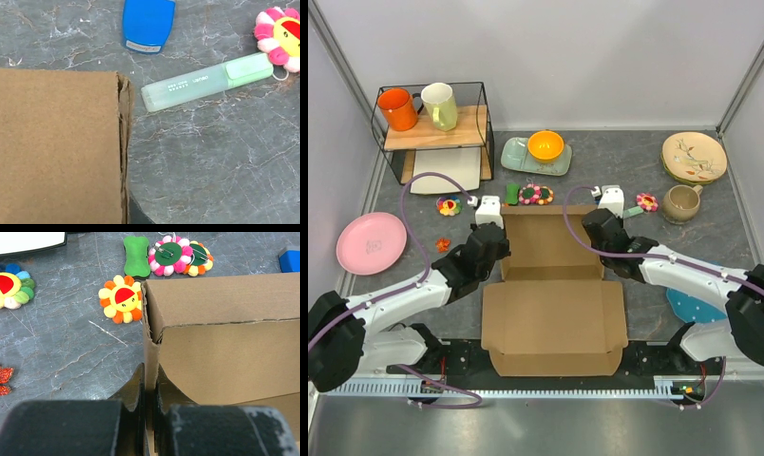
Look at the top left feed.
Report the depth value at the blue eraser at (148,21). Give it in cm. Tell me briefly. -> It's roughly 24.2 cm from the lens.
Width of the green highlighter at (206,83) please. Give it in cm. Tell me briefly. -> 2.3 cm
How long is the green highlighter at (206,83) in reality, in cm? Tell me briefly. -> Somewhere around 11.3 cm.
